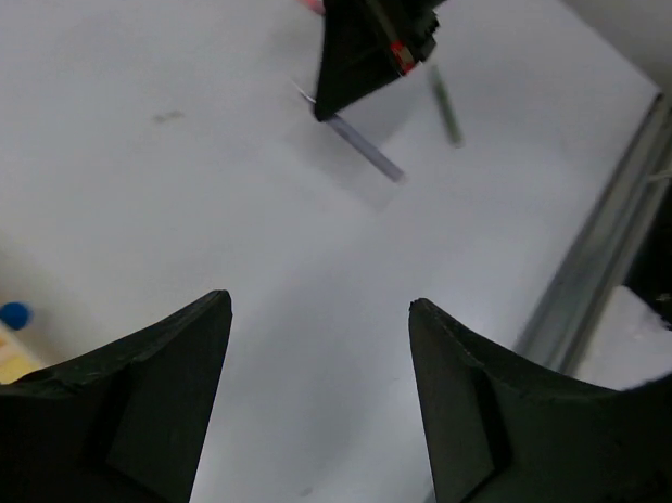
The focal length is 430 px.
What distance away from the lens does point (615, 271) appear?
471mm

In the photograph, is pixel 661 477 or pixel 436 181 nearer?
pixel 661 477

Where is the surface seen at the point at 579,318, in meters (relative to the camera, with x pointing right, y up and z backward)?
(0.252, -0.069, -0.439)

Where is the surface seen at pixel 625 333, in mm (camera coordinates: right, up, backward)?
(303, -86, -441)

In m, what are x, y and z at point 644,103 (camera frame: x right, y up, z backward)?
(0.430, 0.207, -0.592)

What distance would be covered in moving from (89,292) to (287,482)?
20.8 cm

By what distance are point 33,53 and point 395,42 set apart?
12.83 inches

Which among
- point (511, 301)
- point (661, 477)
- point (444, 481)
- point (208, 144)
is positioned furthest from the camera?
point (511, 301)

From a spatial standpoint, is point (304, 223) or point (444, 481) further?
point (304, 223)

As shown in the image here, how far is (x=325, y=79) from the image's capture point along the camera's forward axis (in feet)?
1.02

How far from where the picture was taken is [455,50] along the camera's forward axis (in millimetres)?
521

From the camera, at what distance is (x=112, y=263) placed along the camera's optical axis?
0.33 m

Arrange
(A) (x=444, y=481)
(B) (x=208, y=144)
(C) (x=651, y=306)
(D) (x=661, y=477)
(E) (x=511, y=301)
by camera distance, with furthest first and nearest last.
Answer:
(C) (x=651, y=306) > (E) (x=511, y=301) > (B) (x=208, y=144) > (A) (x=444, y=481) > (D) (x=661, y=477)

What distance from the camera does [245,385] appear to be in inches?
12.98

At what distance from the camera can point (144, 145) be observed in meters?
0.37

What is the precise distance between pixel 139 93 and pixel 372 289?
27.8 centimetres

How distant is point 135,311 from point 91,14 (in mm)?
291

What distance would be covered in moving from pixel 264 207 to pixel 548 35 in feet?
1.58

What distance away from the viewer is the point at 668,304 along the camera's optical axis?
1.507ft

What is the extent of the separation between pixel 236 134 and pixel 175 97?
0.07 metres

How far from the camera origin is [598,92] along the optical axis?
1.876ft

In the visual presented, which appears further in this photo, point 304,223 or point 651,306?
point 651,306

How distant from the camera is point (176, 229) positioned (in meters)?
0.35
